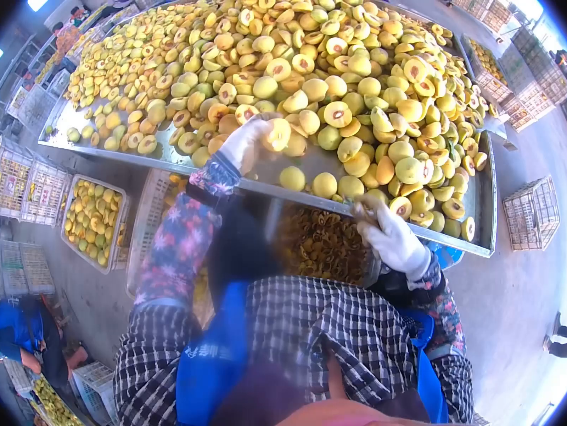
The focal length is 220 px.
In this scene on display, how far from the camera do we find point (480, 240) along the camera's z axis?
16.62 inches

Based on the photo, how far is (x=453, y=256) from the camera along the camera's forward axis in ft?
1.832

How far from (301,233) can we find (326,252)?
10.8 cm

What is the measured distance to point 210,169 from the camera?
1.023 feet

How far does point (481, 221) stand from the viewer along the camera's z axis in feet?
1.446

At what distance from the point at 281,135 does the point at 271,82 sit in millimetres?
224

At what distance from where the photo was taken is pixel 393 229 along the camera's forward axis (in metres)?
0.296

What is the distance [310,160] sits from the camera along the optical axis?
50.5 cm

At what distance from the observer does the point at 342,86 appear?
1.470 ft

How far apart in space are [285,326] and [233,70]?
673 mm

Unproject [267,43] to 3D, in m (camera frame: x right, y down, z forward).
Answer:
(-0.046, -0.485, 0.484)

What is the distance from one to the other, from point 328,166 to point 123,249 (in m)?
0.911

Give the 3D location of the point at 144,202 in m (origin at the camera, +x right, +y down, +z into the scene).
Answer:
(-0.527, -0.041, 0.706)

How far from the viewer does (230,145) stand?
1.029 feet

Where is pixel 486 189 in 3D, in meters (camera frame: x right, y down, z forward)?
(0.628, -0.076, 0.450)

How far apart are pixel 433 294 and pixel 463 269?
832 millimetres

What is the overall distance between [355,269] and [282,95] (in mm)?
569

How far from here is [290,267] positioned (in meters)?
0.679
